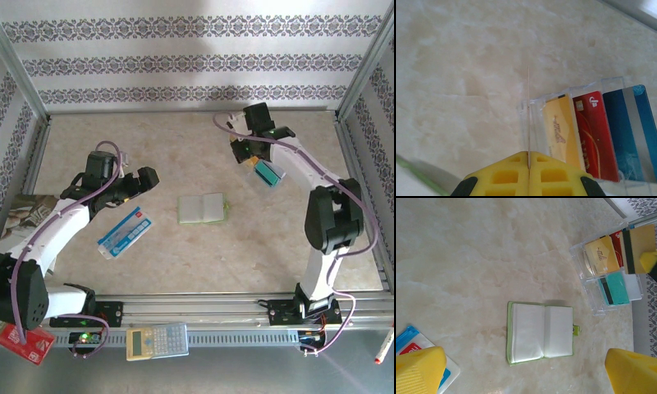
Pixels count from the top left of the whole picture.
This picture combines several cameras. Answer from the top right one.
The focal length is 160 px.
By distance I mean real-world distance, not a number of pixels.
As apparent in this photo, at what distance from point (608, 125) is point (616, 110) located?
20 millimetres

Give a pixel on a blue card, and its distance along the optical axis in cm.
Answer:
(628,126), 14.9 cm

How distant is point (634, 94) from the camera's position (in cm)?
14.6

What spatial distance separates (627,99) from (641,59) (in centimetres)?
17.7

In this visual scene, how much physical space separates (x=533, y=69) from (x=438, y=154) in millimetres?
182

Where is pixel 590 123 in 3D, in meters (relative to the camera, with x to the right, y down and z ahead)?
(0.066, 0.025, 0.163)

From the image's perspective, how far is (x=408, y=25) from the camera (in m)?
0.24

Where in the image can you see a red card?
(593,135)

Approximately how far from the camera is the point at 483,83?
0.786 feet

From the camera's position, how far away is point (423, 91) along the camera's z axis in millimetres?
229

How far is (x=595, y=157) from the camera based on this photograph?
6.30 inches

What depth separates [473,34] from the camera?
0.827 feet

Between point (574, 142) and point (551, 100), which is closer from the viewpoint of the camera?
point (574, 142)

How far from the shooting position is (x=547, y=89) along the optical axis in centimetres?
24.8

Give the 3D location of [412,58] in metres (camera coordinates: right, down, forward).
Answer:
(-0.169, -0.062, 0.236)

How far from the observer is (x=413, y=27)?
244 mm

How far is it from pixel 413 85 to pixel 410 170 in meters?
0.12

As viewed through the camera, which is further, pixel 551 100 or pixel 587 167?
pixel 551 100

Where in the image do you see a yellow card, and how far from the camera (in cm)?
(559, 131), 18.6 cm

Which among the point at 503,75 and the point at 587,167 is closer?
the point at 587,167
